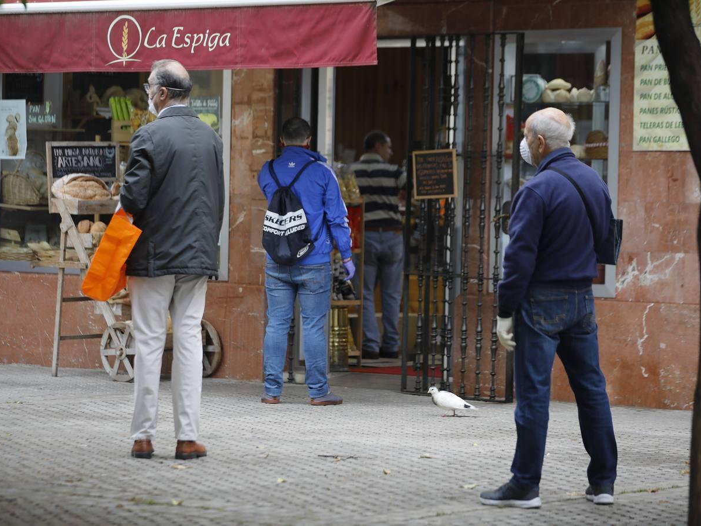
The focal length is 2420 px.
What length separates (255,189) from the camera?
61.9ft

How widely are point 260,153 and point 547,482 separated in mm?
7495

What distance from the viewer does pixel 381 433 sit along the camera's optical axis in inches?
571

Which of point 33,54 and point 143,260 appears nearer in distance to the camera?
point 143,260

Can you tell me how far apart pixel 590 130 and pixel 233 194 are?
3.08m

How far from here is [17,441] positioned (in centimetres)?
1329

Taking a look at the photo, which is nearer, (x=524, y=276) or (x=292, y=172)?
(x=524, y=276)

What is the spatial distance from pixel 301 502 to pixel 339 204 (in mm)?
6321

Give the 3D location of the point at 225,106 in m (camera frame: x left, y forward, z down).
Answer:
(0.98, 19.07, -1.23)

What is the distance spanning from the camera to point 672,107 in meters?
16.9

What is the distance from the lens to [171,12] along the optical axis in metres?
16.7

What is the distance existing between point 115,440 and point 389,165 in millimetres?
9787

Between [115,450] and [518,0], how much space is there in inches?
231

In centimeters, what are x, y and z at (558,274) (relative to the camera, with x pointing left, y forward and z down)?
(-90, 1050, 5)

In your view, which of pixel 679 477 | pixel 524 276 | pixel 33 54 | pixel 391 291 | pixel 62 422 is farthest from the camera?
pixel 391 291

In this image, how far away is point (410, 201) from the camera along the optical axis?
58.4ft

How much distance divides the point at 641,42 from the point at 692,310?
1.91 metres

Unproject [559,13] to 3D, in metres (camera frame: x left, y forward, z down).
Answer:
(-1.49, 17.24, -1.78)

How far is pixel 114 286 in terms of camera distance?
12321mm

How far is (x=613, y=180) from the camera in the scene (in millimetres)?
17246

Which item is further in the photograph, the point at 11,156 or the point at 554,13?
the point at 11,156

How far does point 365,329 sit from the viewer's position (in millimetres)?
22767

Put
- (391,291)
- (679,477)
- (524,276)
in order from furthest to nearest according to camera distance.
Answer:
(391,291)
(679,477)
(524,276)
